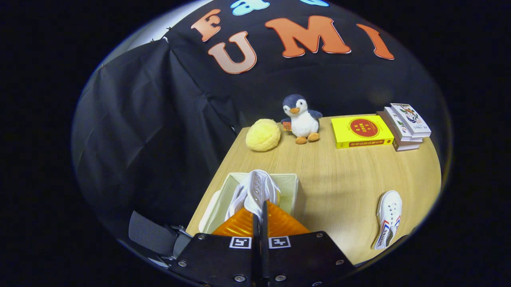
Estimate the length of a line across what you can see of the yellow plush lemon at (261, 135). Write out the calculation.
Physical span: about 15.0 cm
Edges: (246, 135), (280, 135)
Span in the image = 280 - 246 = 34 px
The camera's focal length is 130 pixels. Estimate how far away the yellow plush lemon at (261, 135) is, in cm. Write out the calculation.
Depth = focal length * physical span / span in the image = 130 * 15.0 / 34 = 57.4 cm
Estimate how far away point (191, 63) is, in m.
0.673
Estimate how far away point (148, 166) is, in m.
0.636
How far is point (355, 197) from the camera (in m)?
0.290
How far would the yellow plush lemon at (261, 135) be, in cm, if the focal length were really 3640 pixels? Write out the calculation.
Depth = focal length * physical span / span in the image = 3640 * 15.0 / 34 = 1605.9 cm
